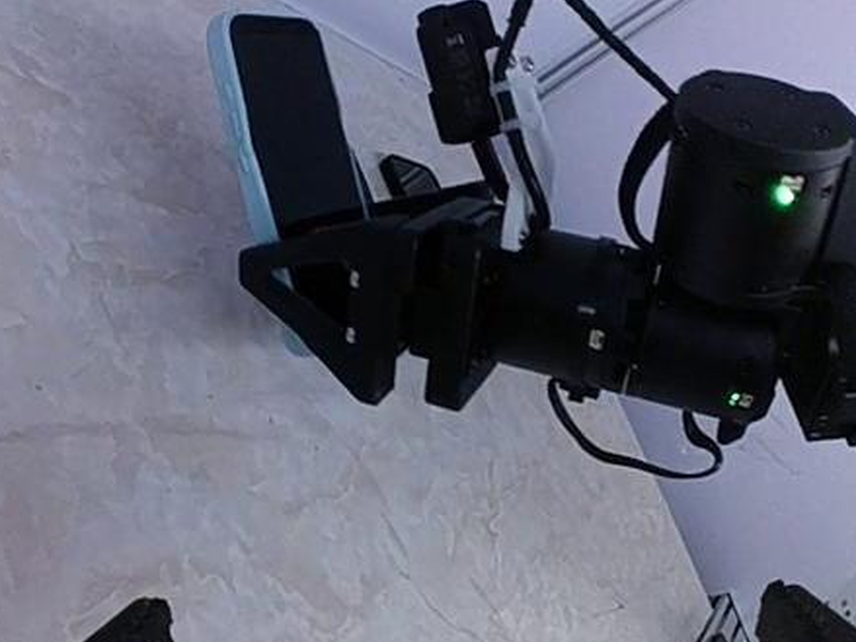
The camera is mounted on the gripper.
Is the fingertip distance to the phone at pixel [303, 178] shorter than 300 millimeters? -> yes
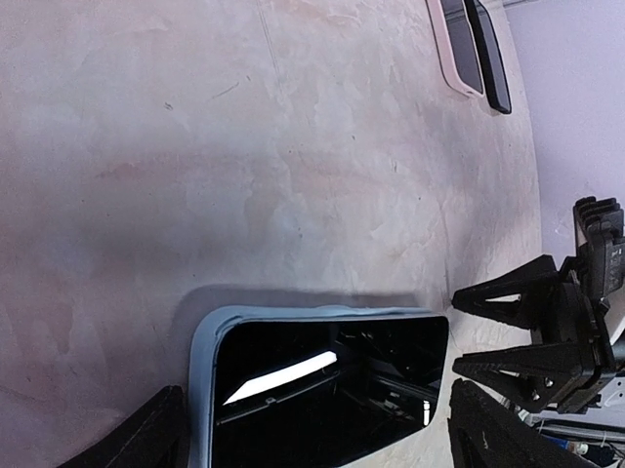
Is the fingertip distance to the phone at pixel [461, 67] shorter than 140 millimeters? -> no
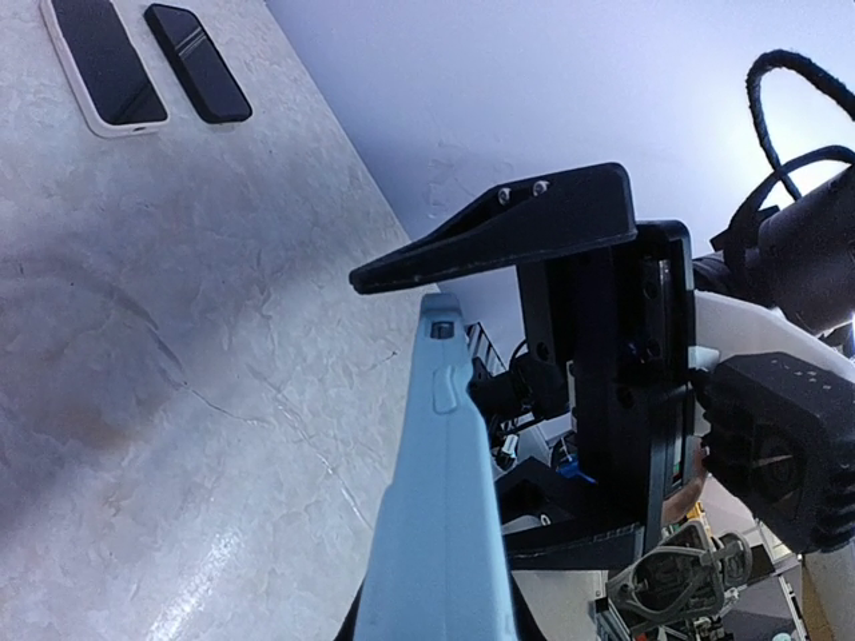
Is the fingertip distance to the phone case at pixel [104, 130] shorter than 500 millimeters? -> yes
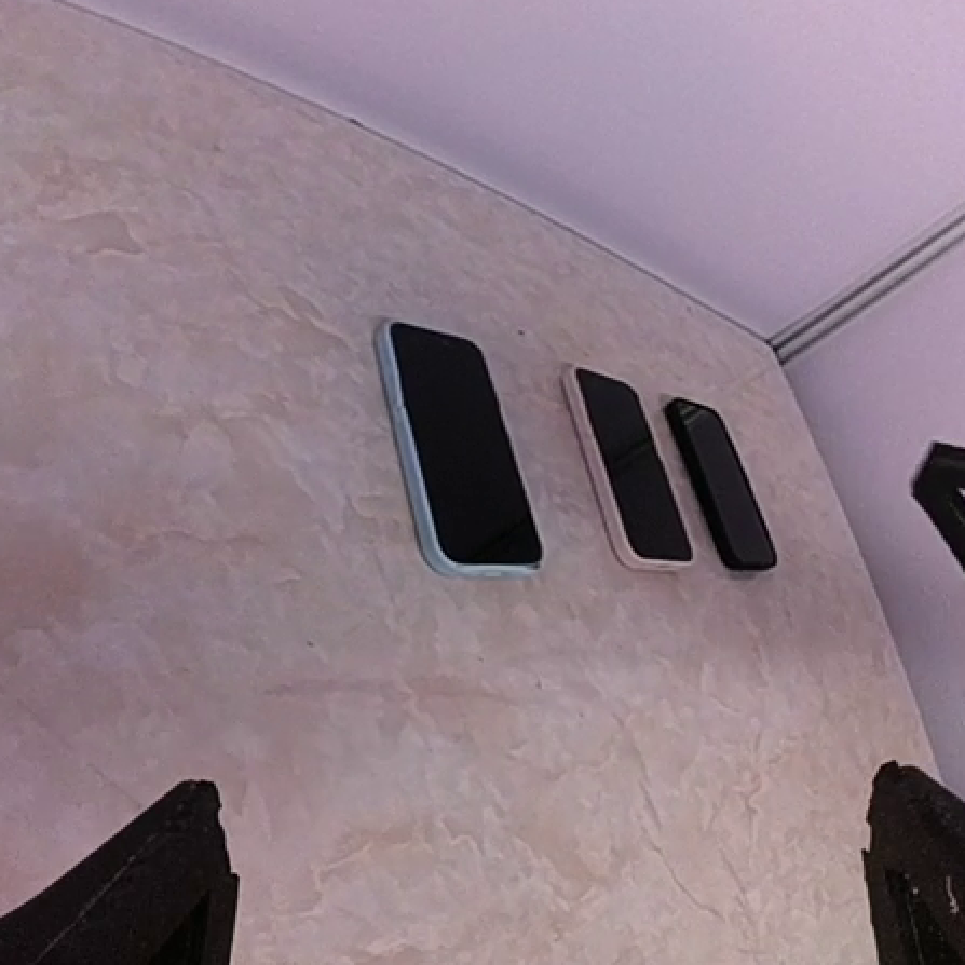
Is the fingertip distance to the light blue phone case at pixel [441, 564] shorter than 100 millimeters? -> no
